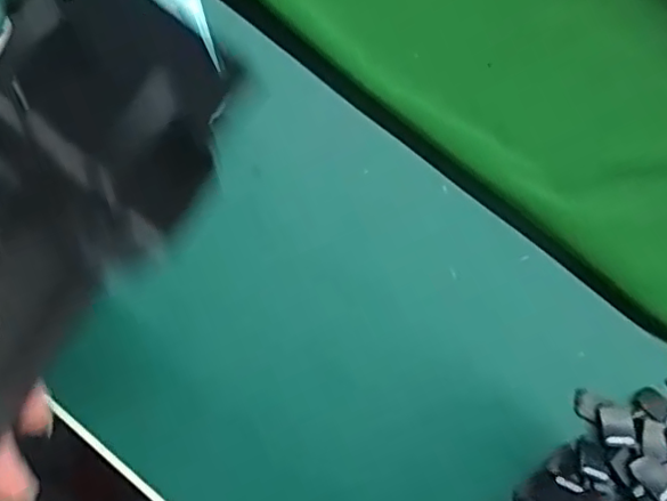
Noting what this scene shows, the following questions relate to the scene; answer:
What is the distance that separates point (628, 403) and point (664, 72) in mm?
148

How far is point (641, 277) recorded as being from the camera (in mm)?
293

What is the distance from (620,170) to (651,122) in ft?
0.098

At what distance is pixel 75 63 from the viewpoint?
0.154 meters

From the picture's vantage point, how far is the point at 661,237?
11.81 inches

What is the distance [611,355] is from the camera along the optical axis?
296 millimetres

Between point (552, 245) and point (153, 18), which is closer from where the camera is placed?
point (153, 18)

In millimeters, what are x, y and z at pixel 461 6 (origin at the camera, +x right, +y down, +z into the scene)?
(58, -115, 313)

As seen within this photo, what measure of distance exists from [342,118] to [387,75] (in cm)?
3.0

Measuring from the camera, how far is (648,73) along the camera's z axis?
0.323 meters

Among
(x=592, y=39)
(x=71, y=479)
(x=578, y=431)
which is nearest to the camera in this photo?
(x=578, y=431)

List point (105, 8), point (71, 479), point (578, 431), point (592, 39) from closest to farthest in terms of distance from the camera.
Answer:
1. point (105, 8)
2. point (578, 431)
3. point (592, 39)
4. point (71, 479)

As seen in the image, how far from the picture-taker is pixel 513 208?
29.3cm

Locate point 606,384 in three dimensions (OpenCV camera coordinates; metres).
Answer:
(0.105, 0.051, 0.294)

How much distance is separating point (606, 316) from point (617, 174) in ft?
0.200

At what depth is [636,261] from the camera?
0.294 metres

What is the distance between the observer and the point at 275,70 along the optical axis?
11.16 inches

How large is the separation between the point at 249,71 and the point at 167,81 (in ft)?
0.426

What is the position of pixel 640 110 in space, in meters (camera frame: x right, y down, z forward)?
(0.133, -0.064, 0.317)

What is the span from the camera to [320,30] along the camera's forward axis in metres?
0.291

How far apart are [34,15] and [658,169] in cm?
26.3

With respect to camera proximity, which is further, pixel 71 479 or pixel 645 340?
pixel 71 479

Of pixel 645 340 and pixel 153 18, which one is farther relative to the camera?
pixel 645 340
